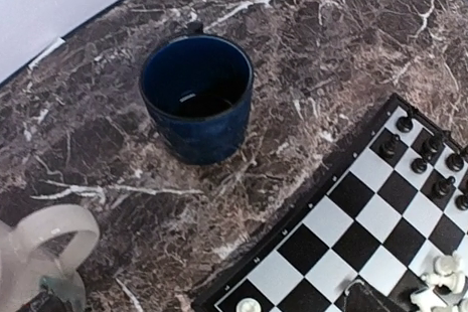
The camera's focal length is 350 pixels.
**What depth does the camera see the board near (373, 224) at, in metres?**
0.25 m.

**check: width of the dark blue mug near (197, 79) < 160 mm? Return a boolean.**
True

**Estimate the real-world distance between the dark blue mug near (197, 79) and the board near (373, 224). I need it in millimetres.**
203 mm.

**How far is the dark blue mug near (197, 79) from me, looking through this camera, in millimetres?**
319 mm.

